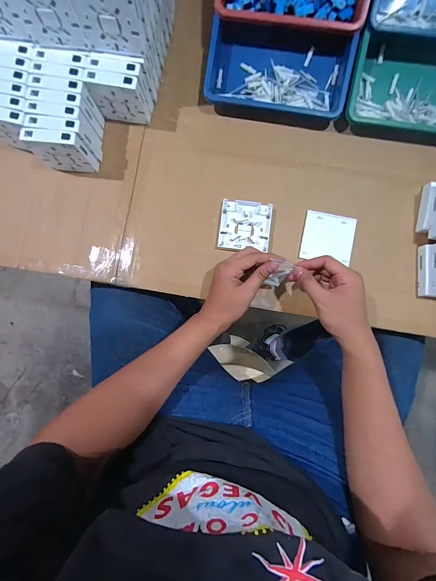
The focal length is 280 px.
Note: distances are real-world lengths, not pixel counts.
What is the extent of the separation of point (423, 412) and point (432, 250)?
1.07m

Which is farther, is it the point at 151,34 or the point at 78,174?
the point at 78,174

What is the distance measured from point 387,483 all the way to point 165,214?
508 mm

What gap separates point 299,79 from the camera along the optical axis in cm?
48.7

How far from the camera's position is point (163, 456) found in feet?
1.17

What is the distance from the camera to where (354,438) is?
0.37 m

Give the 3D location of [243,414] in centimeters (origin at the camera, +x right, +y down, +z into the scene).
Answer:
(3.7, 18.2, 40.6)

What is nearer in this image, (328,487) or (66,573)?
(66,573)

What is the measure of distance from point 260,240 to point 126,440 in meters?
0.36

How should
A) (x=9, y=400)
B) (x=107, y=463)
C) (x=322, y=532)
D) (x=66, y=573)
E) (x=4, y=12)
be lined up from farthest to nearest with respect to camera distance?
(x=9, y=400), (x=4, y=12), (x=107, y=463), (x=322, y=532), (x=66, y=573)

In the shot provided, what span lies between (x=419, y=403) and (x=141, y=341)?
129.7 cm

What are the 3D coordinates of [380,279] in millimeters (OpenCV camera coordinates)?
(293, -21, 498)

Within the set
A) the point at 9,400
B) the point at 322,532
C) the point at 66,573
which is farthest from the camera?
the point at 9,400

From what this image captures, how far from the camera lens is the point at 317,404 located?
1.421 feet

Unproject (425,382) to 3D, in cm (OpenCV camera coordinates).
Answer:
(90.2, 39.8, 119.5)

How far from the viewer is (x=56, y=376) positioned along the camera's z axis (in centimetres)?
116.9

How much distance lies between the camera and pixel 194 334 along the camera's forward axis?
0.40 metres

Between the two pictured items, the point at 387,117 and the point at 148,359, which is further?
the point at 387,117

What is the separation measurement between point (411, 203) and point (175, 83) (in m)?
0.48

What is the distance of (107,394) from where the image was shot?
0.34 meters

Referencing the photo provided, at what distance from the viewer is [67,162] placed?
18.89 inches

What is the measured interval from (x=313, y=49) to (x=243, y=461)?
65.8cm

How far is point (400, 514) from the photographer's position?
317 millimetres
